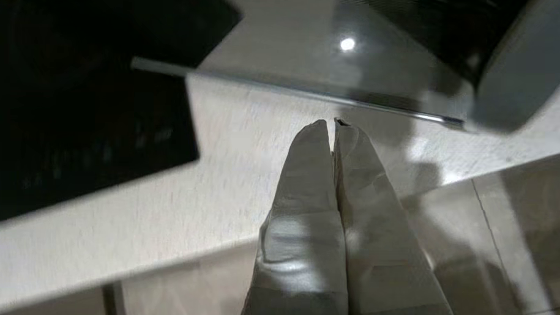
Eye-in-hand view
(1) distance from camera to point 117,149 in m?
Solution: 0.462
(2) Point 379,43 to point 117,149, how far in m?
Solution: 0.312
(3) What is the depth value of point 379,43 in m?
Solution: 0.386
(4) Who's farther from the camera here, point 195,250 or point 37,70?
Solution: point 37,70
